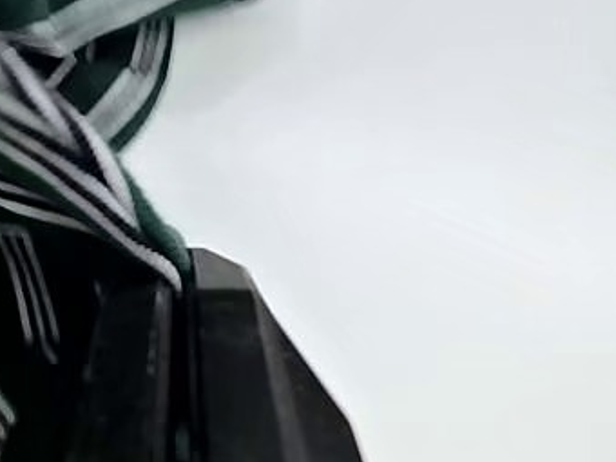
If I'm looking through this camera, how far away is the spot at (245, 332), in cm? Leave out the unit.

6.9

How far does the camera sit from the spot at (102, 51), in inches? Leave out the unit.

6.3

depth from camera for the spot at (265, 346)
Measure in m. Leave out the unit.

0.068

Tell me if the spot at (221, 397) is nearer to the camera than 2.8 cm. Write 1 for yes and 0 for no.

0

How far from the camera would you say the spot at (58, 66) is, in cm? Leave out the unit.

14.8

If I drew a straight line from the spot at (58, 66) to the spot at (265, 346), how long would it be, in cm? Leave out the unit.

12.1

